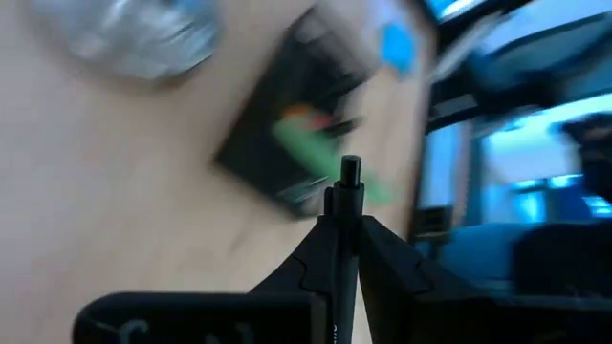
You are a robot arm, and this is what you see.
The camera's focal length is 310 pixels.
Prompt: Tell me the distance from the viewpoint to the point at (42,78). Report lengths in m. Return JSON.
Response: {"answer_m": 0.199}

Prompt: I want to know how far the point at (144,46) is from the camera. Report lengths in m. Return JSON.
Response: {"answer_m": 0.213}

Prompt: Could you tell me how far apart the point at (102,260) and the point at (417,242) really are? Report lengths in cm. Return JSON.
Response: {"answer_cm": 36.7}

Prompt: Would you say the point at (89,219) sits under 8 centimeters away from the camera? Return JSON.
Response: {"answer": false}

